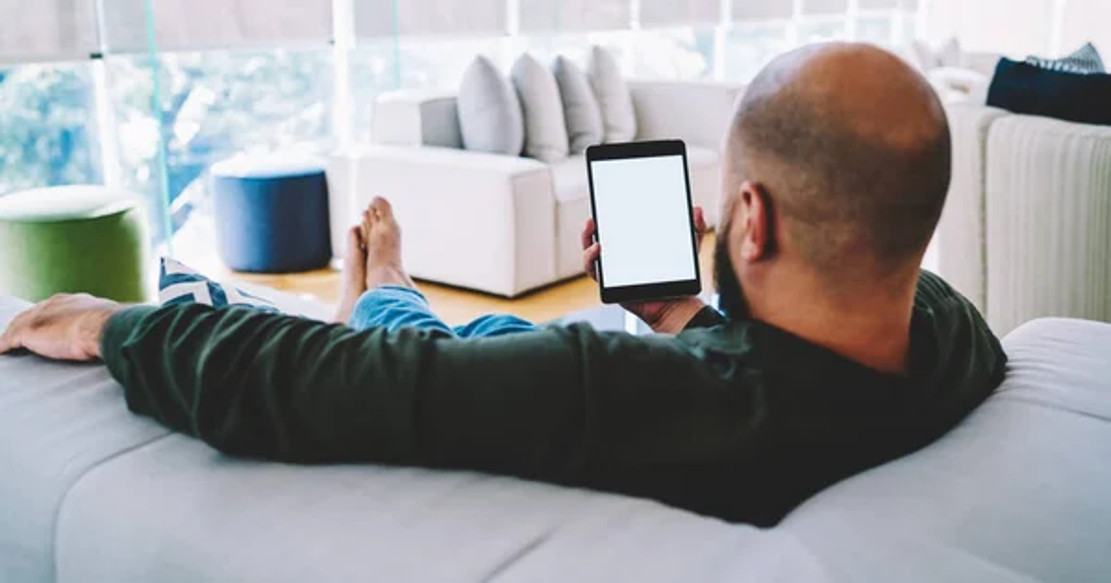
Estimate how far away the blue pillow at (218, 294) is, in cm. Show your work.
Endpoints: (158, 297), (276, 305)
Physical span ≈ 13.3 cm
Span in the image = √((276 - 158)² + (305 - 297)²) = 118 px
Focal length ≈ 1080 px
Distance = focal length · physical span / span in the image = 1080 · 13.3 / 118 = 121.7 cm
